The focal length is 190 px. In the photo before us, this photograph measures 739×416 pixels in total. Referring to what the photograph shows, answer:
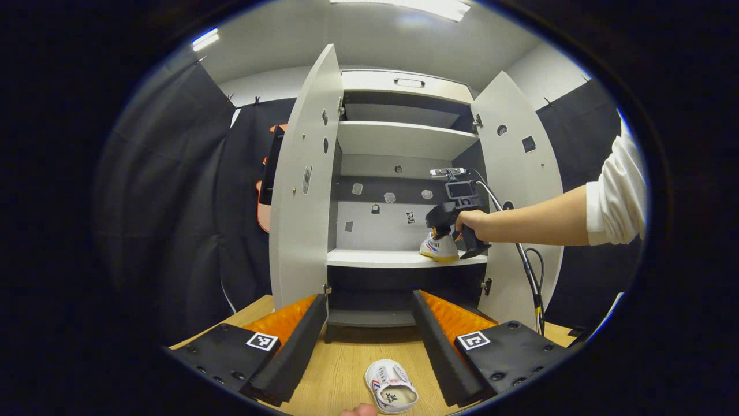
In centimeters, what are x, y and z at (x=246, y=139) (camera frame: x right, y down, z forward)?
(-73.7, -49.1, 85.9)

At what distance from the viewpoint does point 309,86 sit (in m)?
0.235

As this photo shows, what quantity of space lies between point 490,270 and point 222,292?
123.8 centimetres

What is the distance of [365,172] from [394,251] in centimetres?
39.4

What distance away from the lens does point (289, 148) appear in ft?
0.714

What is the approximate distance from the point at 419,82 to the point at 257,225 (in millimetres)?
1073

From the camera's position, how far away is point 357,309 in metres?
0.489

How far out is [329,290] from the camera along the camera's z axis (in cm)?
45.8

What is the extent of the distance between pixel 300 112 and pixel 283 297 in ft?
0.974

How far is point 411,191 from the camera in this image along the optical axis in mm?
774

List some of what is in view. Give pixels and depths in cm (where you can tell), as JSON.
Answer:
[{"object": "open shoe cabinet", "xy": [405, 138], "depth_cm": 61.8}, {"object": "wooden floor", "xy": [346, 364]}]

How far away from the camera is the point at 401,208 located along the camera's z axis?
2.522ft

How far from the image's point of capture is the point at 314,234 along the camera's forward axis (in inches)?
14.06

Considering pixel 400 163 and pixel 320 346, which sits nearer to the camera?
pixel 320 346

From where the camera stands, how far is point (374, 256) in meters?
0.565

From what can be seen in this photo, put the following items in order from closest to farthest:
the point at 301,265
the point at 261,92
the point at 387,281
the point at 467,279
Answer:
the point at 301,265 → the point at 467,279 → the point at 387,281 → the point at 261,92

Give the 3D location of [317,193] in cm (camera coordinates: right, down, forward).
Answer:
(-10.6, -4.2, 36.8)

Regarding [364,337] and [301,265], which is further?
[364,337]
